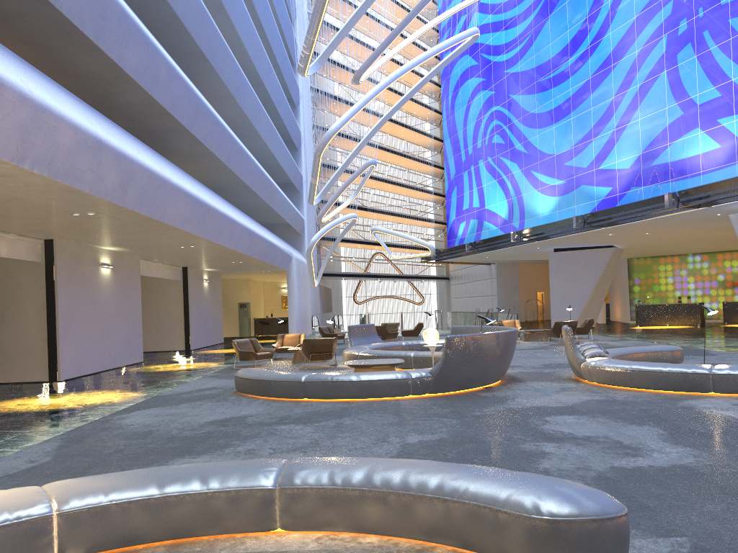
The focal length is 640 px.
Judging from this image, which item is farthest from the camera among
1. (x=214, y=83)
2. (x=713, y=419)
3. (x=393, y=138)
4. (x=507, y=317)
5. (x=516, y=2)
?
(x=393, y=138)

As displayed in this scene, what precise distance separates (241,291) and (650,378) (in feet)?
103

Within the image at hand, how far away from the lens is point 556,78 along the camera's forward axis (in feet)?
94.4

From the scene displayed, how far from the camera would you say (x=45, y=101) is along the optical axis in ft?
26.7

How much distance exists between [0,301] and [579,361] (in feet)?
43.6

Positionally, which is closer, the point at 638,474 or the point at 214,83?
the point at 638,474

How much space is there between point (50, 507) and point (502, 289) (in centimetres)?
4323

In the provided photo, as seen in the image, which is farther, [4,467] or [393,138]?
[393,138]

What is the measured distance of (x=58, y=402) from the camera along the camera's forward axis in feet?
38.1

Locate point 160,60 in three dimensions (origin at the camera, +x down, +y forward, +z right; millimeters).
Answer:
(-4762, 12798, -4180)

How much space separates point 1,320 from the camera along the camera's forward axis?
1538 cm

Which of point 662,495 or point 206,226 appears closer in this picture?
point 662,495

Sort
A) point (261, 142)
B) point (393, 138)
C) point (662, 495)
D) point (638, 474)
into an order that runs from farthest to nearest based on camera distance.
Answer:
point (393, 138)
point (261, 142)
point (638, 474)
point (662, 495)

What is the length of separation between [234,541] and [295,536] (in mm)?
399

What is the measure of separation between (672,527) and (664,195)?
1792cm

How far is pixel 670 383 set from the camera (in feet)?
31.8

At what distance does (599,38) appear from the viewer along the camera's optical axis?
2574 cm

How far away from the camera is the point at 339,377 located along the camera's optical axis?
33.7ft

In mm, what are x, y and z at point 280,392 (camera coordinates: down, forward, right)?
(1568, 10590, -1464)

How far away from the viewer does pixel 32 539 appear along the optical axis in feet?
12.3

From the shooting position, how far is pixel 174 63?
45.5 ft

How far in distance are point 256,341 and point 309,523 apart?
13689 mm

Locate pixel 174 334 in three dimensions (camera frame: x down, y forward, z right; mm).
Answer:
(1483, 26168, -7957)
